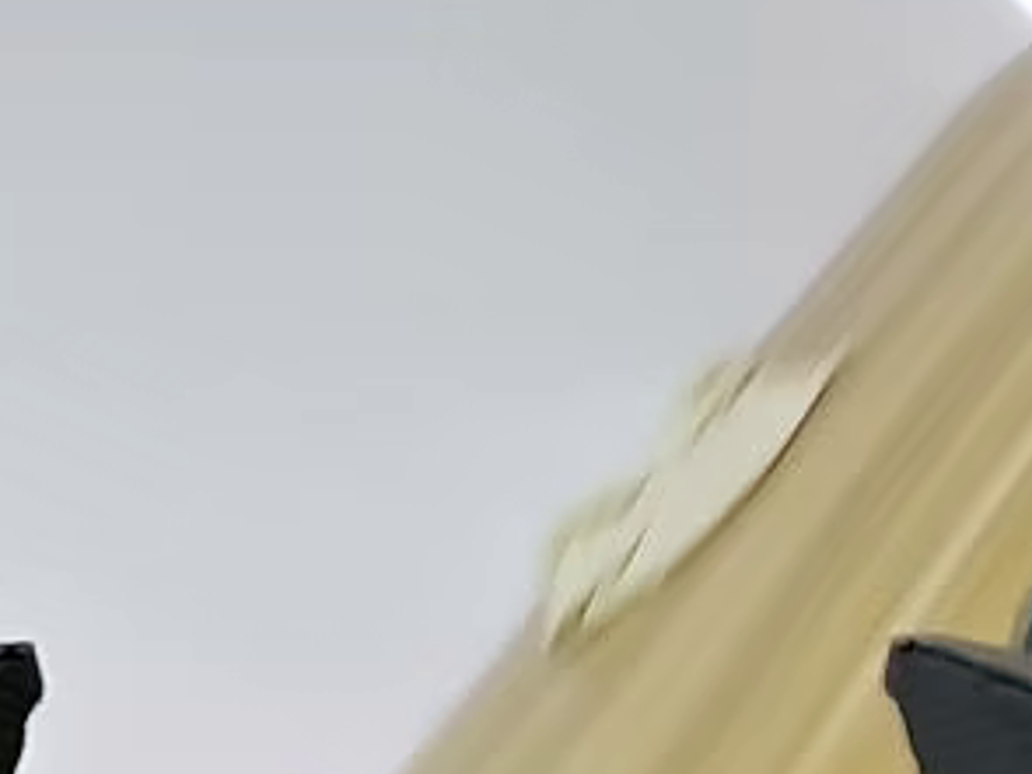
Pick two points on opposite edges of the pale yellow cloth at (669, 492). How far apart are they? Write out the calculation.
Real span ≈ 22.4 cm
Opposite edges: (543, 623), (796, 362)
Span in the image = √((796 − 543)² + (623 − 362)²) = 363 px
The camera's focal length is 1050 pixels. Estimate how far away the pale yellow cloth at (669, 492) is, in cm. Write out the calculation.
Depth = focal length × real span / span in the image = 1050 × 22.4 / 363 = 64.8 cm
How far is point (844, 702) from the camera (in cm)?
35.4
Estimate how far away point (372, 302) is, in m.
0.678
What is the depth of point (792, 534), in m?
0.486
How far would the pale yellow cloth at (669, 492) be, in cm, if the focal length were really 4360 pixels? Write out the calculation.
Depth = focal length × real span / span in the image = 4360 × 22.4 / 363 = 269.0 cm
